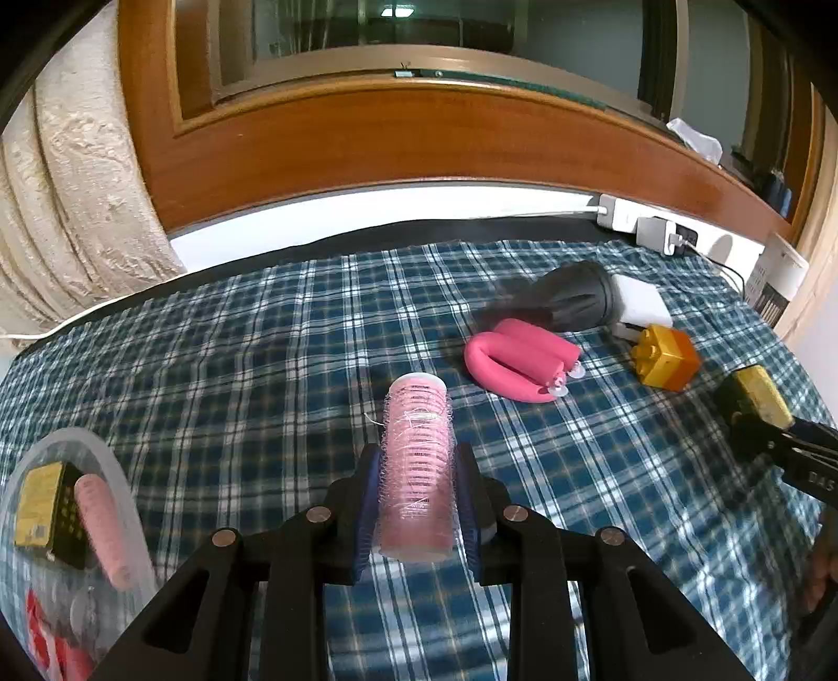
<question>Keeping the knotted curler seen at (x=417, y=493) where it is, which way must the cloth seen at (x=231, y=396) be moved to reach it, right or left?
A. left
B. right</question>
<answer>B.</answer>
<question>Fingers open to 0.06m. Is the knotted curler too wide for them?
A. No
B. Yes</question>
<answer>A.</answer>
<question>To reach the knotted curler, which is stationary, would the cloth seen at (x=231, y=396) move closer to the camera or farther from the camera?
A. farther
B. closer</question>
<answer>B.</answer>
